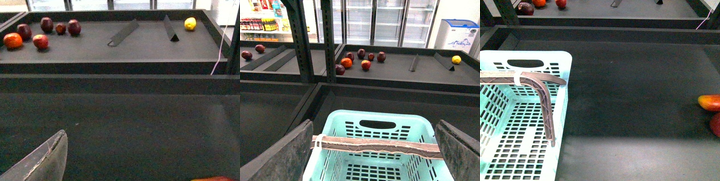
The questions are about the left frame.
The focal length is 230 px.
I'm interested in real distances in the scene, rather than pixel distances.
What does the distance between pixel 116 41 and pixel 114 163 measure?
799 mm

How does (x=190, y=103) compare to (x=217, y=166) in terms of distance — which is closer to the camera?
(x=217, y=166)

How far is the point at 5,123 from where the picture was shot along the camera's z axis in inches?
29.46

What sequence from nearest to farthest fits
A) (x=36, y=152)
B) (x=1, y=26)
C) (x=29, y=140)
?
(x=36, y=152) → (x=29, y=140) → (x=1, y=26)

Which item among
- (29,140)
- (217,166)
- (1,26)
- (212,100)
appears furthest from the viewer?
(1,26)

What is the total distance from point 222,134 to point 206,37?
758 millimetres

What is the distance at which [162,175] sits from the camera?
0.545 m

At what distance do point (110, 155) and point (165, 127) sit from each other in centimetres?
19.0

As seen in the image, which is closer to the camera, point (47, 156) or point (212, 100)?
point (47, 156)

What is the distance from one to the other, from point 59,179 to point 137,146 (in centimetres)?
54.9

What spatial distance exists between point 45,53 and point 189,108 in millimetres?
794

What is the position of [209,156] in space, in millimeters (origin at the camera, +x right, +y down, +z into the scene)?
(239, 175, 581)

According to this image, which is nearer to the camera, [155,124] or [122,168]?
[122,168]

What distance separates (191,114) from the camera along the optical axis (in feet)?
2.404

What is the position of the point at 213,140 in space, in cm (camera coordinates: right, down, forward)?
(26.8, 14.5, 62.8)

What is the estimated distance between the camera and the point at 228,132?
65.2 centimetres

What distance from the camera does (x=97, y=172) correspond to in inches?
22.44

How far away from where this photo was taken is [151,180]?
1.752 ft

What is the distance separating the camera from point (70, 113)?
2.539 feet

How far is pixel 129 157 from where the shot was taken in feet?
1.973

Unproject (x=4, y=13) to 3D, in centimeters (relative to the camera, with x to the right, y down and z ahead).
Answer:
(-80.3, -53.6, 165.2)

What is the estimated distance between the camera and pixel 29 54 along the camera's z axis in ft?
3.896

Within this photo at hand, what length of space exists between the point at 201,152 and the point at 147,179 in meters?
0.171
